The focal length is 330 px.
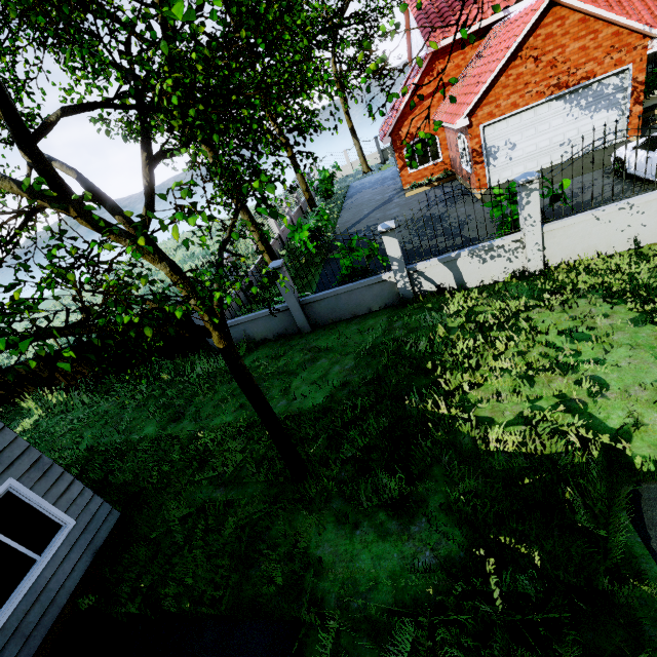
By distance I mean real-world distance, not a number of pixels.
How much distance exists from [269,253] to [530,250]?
35.0 feet

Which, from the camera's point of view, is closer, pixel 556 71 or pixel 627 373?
pixel 627 373

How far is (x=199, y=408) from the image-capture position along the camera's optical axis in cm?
851

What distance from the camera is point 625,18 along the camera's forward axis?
1095 centimetres

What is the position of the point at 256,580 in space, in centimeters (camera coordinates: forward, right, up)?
(474, -104, -364)

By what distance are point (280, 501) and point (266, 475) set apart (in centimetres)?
71

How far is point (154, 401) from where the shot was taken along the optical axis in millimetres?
10359

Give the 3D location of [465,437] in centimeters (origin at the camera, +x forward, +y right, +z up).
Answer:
(535, 223, -178)

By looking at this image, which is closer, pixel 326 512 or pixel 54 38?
pixel 326 512

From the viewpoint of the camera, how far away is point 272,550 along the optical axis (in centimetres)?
513

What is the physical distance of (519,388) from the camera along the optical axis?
571 cm

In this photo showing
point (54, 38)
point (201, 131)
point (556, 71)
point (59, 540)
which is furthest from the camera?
point (556, 71)

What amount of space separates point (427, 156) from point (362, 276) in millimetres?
13717

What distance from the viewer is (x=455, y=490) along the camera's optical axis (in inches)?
185

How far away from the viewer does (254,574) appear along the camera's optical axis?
498 cm

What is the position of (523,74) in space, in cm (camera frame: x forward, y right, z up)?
(1225, 725, 947)

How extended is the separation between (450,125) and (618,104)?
602cm

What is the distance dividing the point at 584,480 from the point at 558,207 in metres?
10.3

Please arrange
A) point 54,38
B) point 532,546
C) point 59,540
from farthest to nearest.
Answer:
point 54,38
point 59,540
point 532,546

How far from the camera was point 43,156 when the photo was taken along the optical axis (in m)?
3.12

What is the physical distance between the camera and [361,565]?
14.5 feet

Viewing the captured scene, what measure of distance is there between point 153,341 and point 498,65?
1487 centimetres
